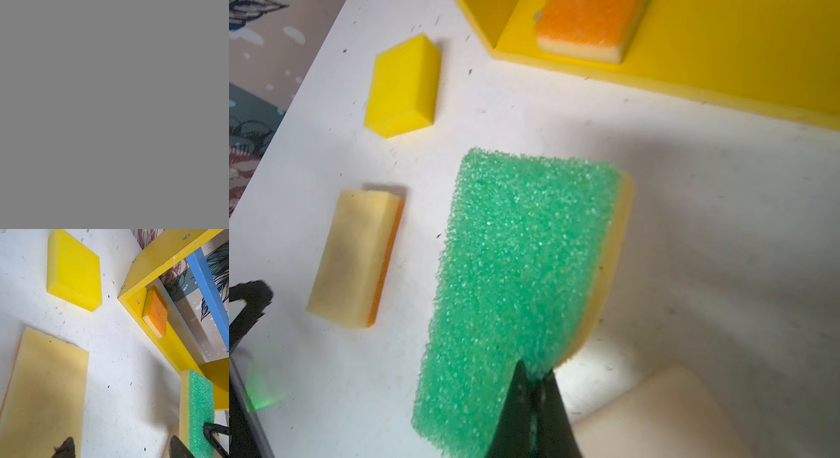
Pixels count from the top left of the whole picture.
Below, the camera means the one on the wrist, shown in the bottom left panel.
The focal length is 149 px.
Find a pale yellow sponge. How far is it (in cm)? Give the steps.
Location: (43, 403)
Opposite edges: (1, 406), (82, 430)
Size in pixels = √((82 − 1)² + (430 − 406)²) = 84 px
Physical size ≈ 7.3 cm
Depth = focal length × physical size / size in pixels = 149 × 7.3 / 84 = 12.9 cm
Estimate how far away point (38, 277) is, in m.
0.184
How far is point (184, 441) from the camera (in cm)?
20.4
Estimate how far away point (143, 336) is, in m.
0.338
